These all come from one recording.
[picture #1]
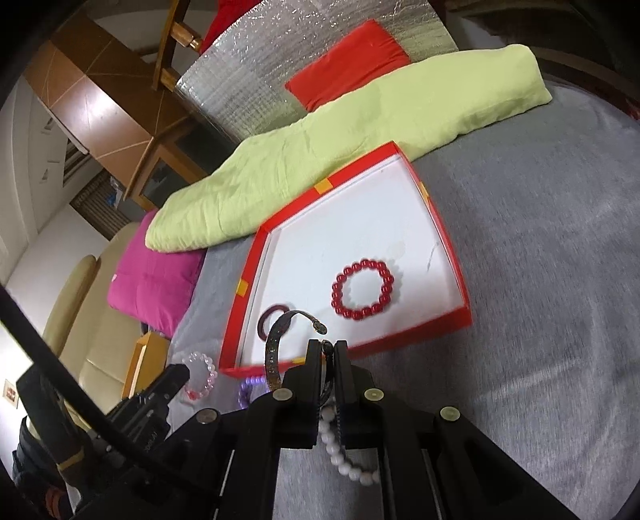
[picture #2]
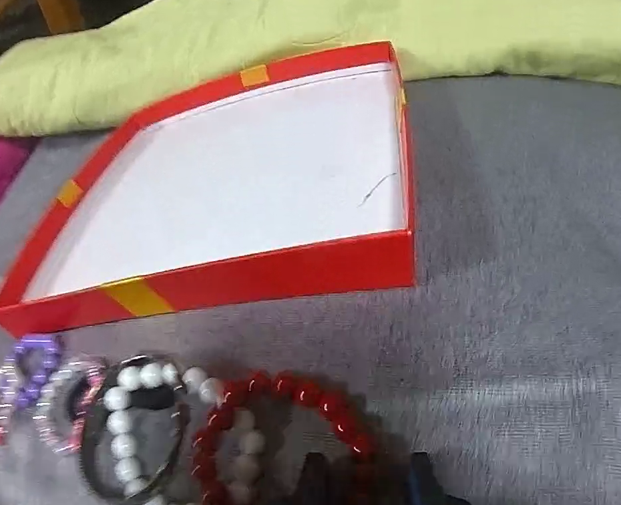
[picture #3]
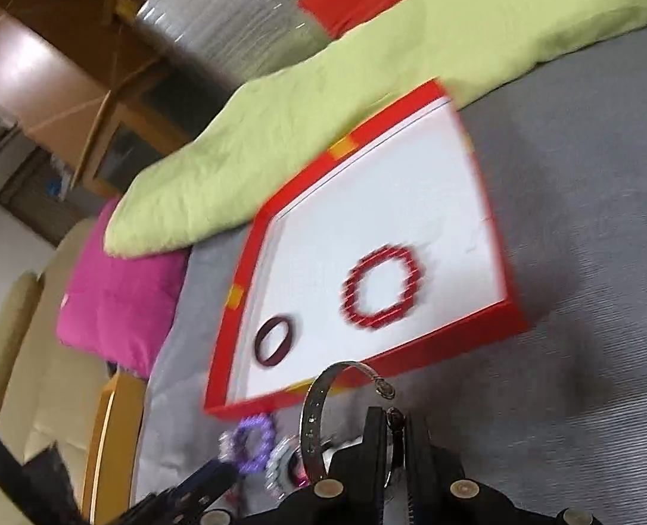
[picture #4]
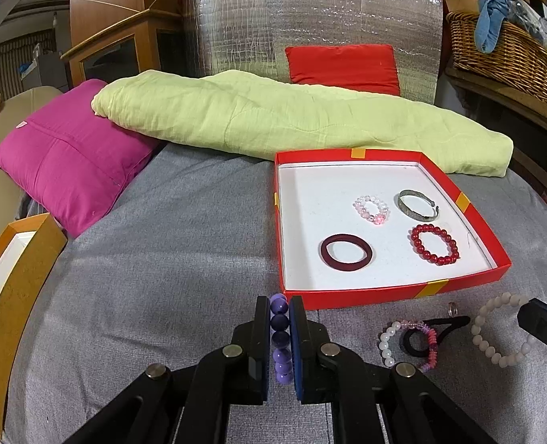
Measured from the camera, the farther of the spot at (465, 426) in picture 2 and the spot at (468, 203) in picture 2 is the spot at (468, 203) in picture 2.
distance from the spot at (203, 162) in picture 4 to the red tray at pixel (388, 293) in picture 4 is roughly 36.5 cm
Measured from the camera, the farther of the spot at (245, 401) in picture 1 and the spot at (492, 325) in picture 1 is the spot at (245, 401) in picture 1.
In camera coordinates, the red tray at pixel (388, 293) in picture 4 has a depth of 18.4 cm.
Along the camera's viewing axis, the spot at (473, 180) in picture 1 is 21.1 cm out.
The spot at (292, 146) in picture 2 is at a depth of 27.0 cm.
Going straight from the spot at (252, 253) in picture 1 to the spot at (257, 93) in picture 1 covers 77.3 cm.
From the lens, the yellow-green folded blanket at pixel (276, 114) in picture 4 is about 37.5 cm away.
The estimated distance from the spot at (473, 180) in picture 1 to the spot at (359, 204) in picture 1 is 14.7 cm.
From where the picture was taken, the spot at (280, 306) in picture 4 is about 11.5 cm away.
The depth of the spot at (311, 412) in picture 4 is 13.2 cm.
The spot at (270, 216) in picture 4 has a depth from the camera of 30.3 cm.
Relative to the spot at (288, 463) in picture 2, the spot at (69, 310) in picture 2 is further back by 7.3 cm.
